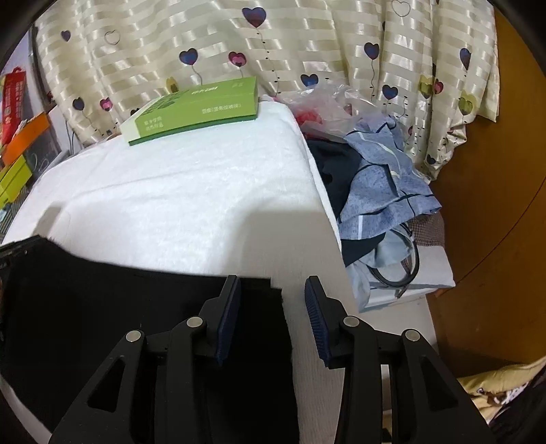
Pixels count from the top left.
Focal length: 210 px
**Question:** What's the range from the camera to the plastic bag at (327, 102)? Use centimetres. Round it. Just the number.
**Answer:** 40

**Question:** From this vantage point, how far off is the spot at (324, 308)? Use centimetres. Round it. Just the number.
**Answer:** 9

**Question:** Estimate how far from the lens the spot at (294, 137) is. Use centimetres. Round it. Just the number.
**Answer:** 25

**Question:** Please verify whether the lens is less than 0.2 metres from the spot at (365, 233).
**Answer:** No

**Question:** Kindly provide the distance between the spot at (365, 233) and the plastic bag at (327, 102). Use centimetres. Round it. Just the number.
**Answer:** 30

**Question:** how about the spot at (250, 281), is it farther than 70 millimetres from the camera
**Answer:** Yes

